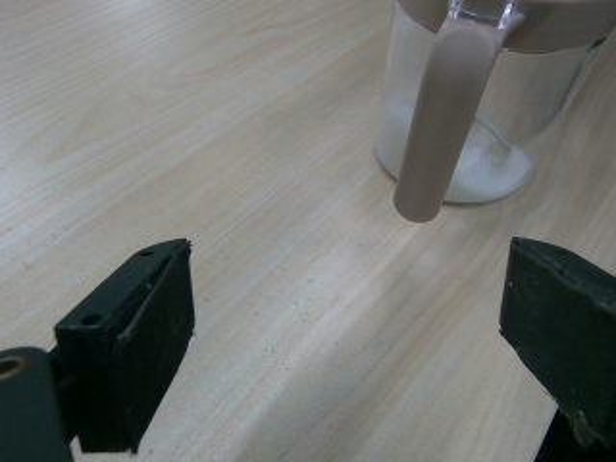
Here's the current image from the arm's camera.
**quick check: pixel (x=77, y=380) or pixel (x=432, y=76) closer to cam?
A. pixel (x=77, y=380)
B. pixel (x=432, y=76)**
A. pixel (x=77, y=380)

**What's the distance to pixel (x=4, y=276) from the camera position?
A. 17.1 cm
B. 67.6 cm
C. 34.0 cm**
A. 17.1 cm

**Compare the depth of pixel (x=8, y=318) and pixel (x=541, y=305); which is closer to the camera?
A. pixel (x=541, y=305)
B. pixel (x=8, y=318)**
A. pixel (x=541, y=305)

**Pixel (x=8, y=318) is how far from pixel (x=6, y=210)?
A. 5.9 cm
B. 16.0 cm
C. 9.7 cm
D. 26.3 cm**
A. 5.9 cm

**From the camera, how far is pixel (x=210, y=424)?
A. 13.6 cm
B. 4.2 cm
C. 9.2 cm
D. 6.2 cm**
A. 13.6 cm

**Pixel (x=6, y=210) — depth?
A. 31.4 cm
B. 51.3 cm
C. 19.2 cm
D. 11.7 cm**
C. 19.2 cm

